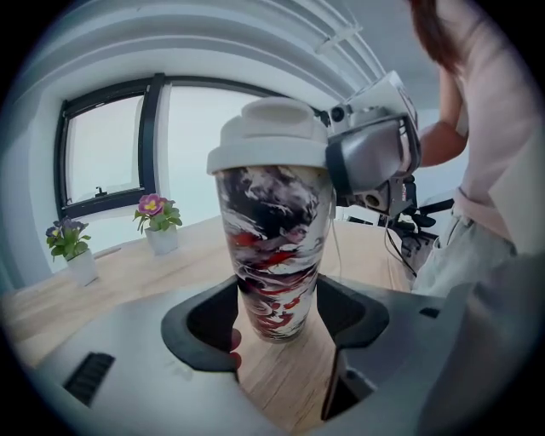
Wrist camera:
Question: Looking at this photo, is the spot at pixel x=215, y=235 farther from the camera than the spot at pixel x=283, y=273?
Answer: Yes.

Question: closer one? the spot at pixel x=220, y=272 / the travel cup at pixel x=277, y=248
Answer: travel cup at pixel x=277, y=248

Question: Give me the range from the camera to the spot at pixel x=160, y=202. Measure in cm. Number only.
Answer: 25.1

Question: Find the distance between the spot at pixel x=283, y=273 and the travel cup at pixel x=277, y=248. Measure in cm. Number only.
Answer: 2.0

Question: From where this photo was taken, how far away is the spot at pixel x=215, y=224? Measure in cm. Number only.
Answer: 49.7

